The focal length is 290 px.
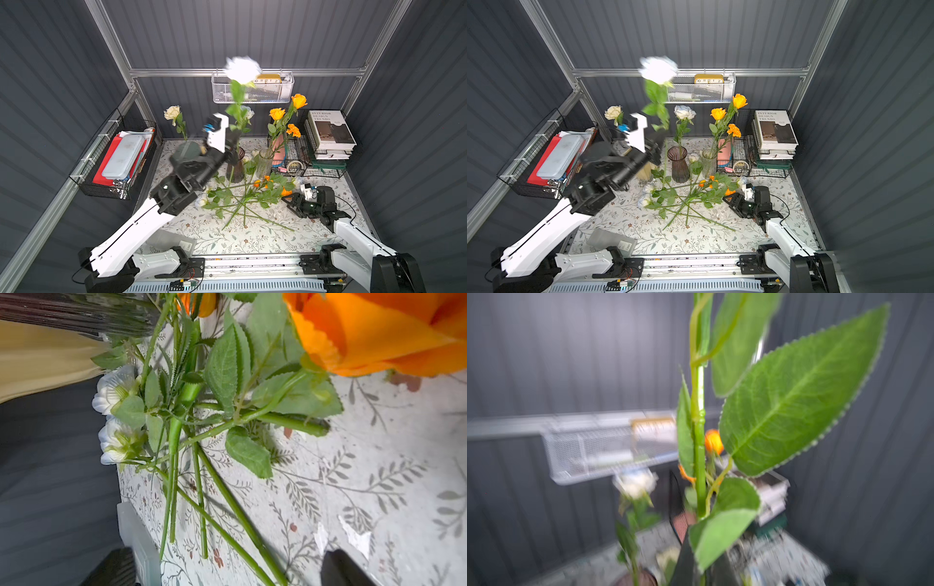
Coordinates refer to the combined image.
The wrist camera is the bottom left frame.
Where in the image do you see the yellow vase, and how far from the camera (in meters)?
[10,361], 0.372 meters

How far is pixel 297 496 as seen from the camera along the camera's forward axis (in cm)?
19.0

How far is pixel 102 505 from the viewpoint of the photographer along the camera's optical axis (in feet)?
2.546

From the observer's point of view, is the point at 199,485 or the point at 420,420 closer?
the point at 420,420

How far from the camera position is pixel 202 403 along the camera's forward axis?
25.7 cm

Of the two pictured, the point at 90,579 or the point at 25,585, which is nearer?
the point at 90,579

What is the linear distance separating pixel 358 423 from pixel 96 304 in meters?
0.285

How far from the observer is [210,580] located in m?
0.337

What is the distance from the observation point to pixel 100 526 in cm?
77.6

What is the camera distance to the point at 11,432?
0.670 metres

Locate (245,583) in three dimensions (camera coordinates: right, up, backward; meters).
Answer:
(0.011, -0.114, -0.269)

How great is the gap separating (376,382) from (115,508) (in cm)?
78.7

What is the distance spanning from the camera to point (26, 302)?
0.845 feet

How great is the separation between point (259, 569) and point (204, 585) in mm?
169

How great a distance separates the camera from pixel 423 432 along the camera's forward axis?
11.8cm

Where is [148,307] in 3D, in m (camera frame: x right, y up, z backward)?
(-0.099, 0.143, -0.318)

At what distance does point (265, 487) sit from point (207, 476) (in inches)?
3.75

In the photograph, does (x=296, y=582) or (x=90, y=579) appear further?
(x=296, y=582)
